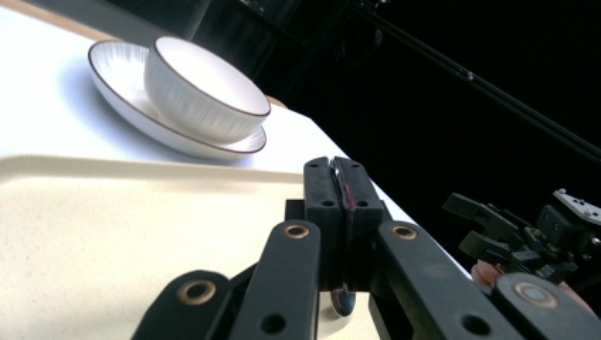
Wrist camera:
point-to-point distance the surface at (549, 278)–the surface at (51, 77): 0.491 m
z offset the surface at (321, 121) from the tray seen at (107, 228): 1.365 m
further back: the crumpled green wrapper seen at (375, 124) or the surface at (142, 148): Not in this picture
